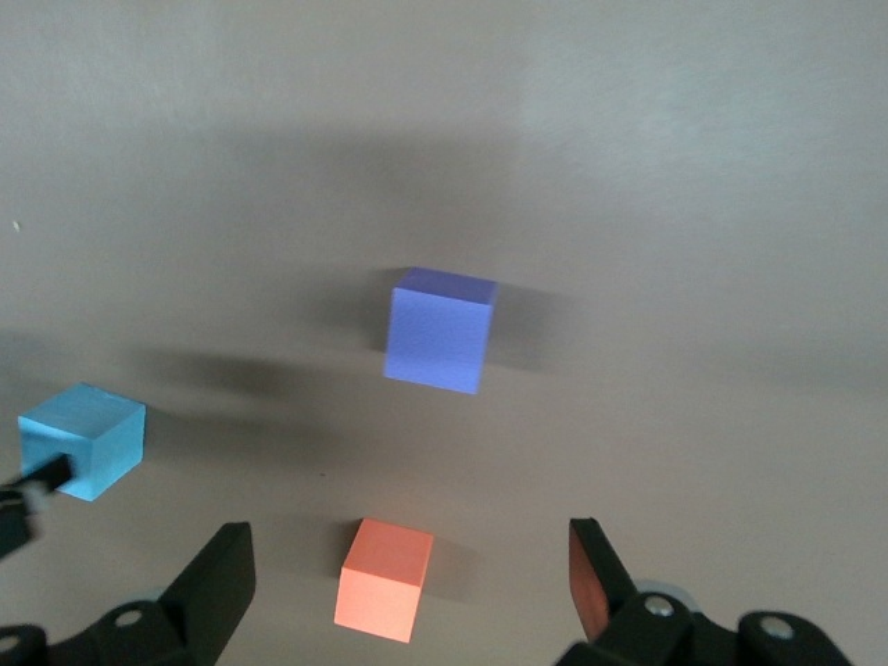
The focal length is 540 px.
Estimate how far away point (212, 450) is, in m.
0.459
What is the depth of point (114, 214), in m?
0.396
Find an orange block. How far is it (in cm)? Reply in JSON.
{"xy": [385, 580], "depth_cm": 40.5}
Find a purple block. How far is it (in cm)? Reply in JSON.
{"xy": [440, 330], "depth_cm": 32.5}
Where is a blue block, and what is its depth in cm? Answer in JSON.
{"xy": [83, 440], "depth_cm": 39.2}
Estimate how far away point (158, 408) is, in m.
0.452
